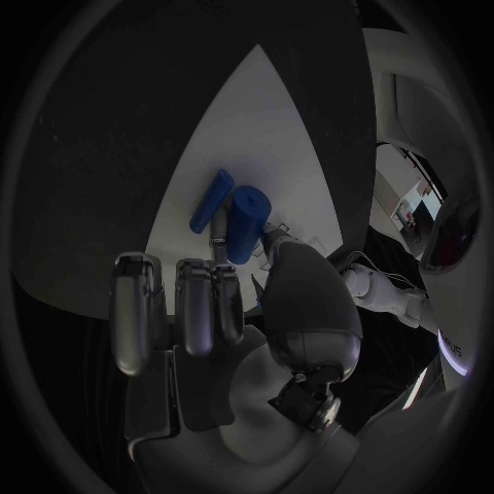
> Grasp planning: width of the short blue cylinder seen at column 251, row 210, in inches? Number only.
1.2
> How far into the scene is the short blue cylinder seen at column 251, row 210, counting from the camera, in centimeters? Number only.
10.9
